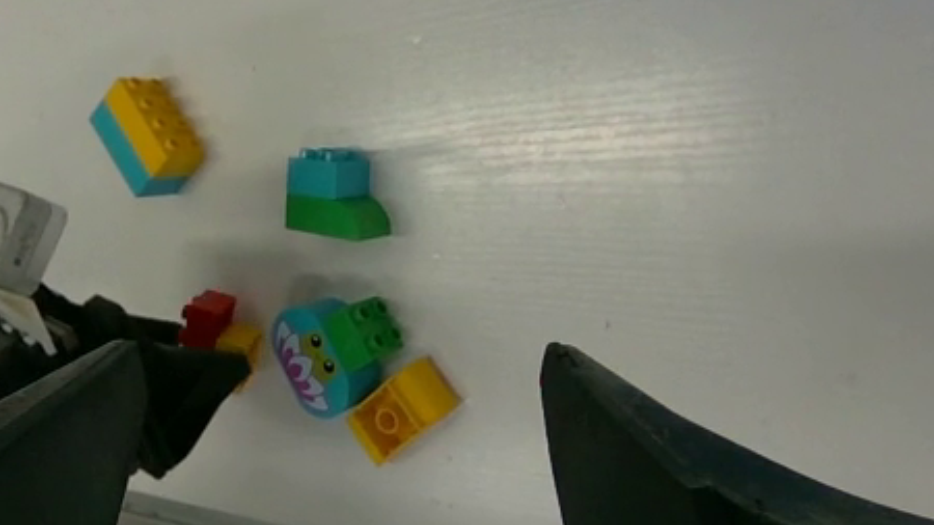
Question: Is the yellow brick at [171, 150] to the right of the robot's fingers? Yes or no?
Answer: No

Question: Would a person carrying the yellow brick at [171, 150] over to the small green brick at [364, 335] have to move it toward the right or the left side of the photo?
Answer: Right

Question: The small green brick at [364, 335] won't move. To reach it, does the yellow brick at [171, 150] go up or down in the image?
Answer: Down

